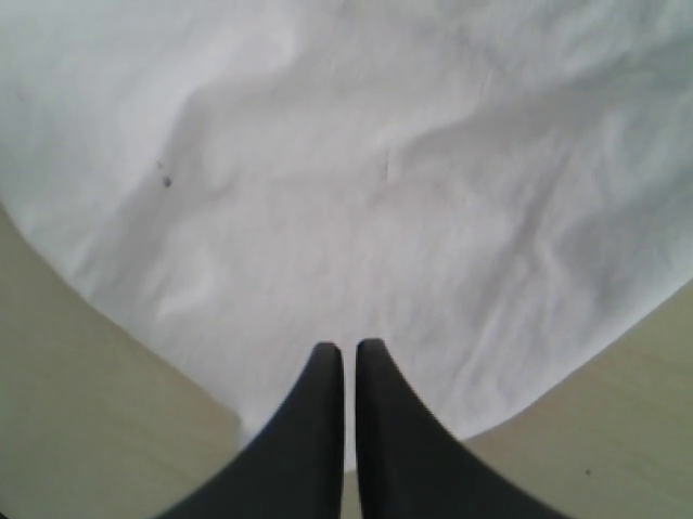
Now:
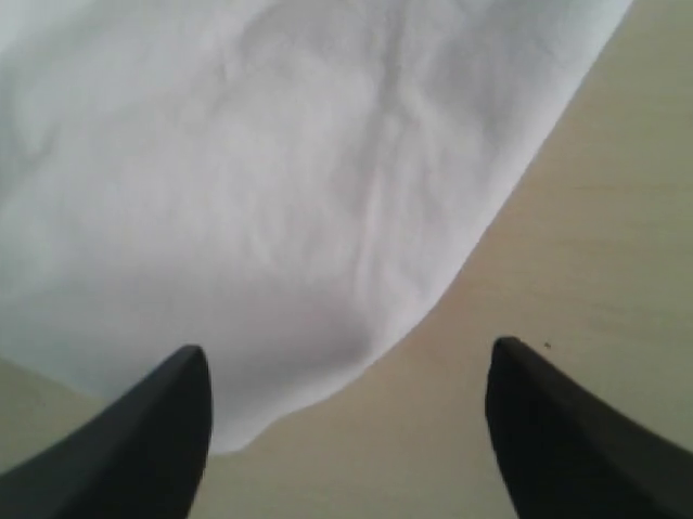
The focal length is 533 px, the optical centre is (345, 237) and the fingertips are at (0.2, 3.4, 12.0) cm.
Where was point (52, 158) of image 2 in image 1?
[227, 198]
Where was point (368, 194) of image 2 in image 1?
[488, 314]
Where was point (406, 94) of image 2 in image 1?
[539, 246]
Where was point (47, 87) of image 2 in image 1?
[234, 136]
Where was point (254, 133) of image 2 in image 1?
[400, 232]
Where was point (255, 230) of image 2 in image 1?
[383, 310]
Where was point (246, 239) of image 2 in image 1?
[374, 316]
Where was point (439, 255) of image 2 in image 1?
[531, 381]
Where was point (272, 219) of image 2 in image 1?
[400, 307]
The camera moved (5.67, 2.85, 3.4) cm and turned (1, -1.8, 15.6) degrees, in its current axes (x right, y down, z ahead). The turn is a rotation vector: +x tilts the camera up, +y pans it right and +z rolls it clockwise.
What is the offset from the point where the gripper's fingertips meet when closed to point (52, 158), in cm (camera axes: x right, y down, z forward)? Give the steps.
In image 1: (227, 198)
Lens distortion: small
Corrected for the turn = (227, 198) rotated by (-1, 1.8, -15.6) degrees = (239, 238)
Shift in x = 239 - 52 = 187 px
Pixels from centre = 239 - 345 = -106 px
Depth = (focal length * move right - pixels from centre * move ahead) / shift = (533 * 5.67 - (-106) * 3.4) / 187 = (3022.11 - (-360.4)) / 187 = 3382.51 / 187 = 18.1 cm
Right of the camera: about -9.8 cm
Down from the camera: about -2.6 cm
Offset = (right, down, depth) - fingertips = (-9.8, -2.6, 18.1) - (0.2, 3.4, 12.0) = (-10.0, -6.0, 6.1) cm
Would closing now pinch that exact spot? no
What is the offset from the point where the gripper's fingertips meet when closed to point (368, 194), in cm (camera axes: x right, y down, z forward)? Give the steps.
In image 1: (488, 314)
Lens distortion: small
Corrected for the turn = (488, 314) rotated by (-1, 1.8, -15.6) degrees = (523, 280)
Shift in x = 523 - 368 = 155 px
Pixels from centre = 523 - 345 = 178 px
Depth = (focal length * move right - pixels from centre * move ahead) / shift = (533 * 5.67 - 178 * 3.4) / 155 = (3022.11 - 605.2) / 155 = 2416.91 / 155 = 15.6 cm
Right of the camera = (x - centre x) * depth / focal length = (368 - 345) * 15.6 / 533 = 0.7 cm
Down from the camera = (y - centre y) * depth / focal length = (194 - 237) * 15.6 / 533 = -1.3 cm
Offset = (right, down, depth) - fingertips = (0.7, -1.3, 15.6) - (0.2, 3.4, 12.0) = (0.5, -4.7, 3.6) cm
Would closing now pinch that exact spot? no
